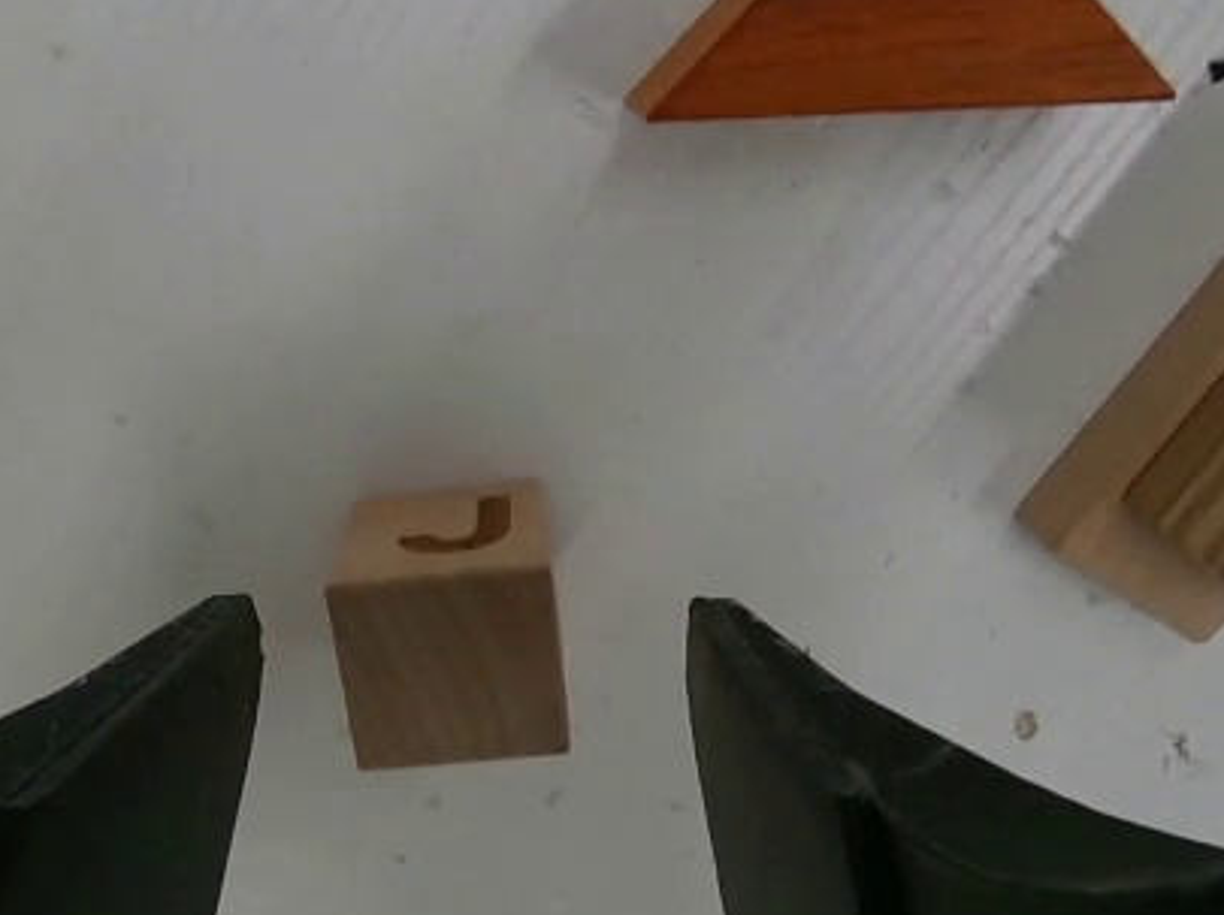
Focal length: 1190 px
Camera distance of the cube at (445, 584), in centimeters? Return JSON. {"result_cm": 15.0}
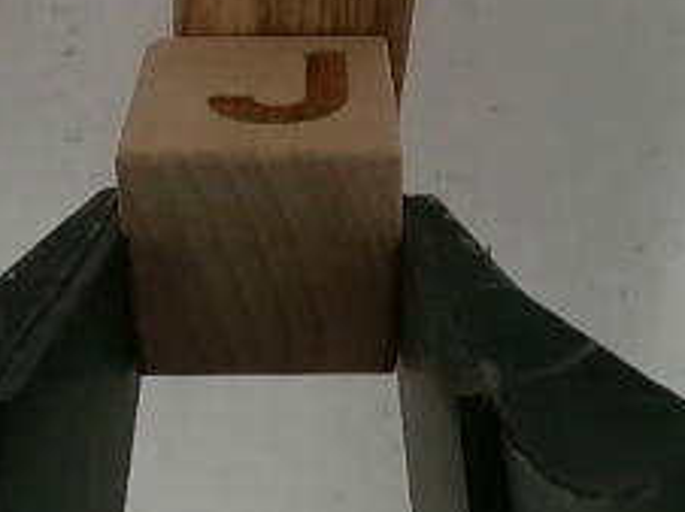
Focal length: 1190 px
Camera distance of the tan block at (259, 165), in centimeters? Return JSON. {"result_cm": 12.2}
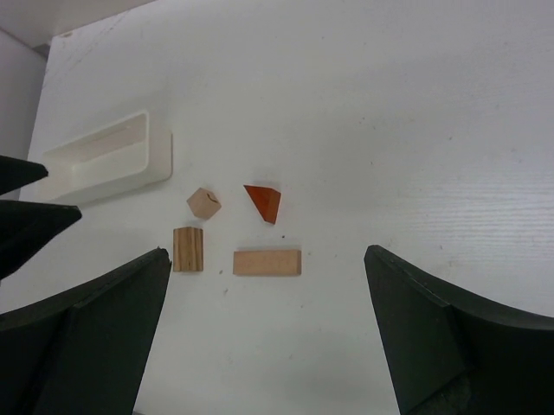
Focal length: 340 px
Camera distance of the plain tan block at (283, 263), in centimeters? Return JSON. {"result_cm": 41.1}
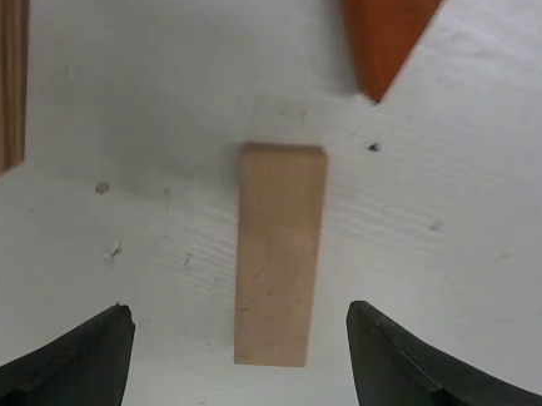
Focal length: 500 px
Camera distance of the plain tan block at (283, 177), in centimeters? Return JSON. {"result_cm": 17.1}
